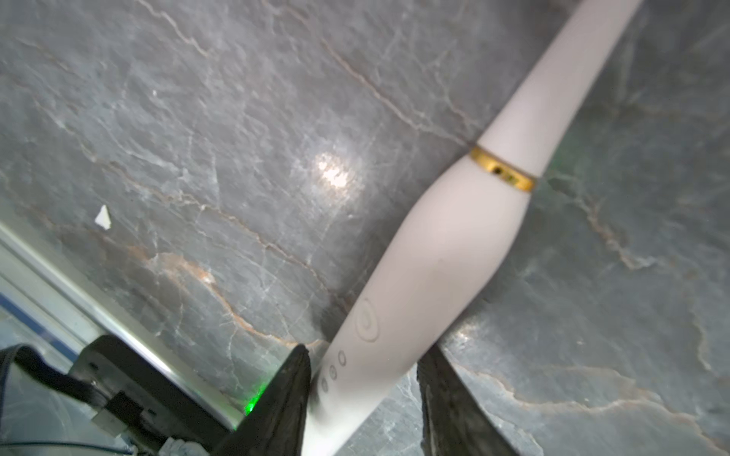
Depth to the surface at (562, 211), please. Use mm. About 66 millimetres from the camera.
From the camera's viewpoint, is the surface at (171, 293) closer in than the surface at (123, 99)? no
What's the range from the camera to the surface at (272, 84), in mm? The surface at (272, 84) sits about 70 millimetres away.
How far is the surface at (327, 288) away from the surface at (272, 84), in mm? ~63 millimetres
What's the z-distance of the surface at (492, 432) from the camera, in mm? The surface at (492, 432) sits about 63 millimetres away.
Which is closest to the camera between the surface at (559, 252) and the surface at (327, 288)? That would be the surface at (559, 252).
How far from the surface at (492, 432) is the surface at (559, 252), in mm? Close to 47 millimetres.
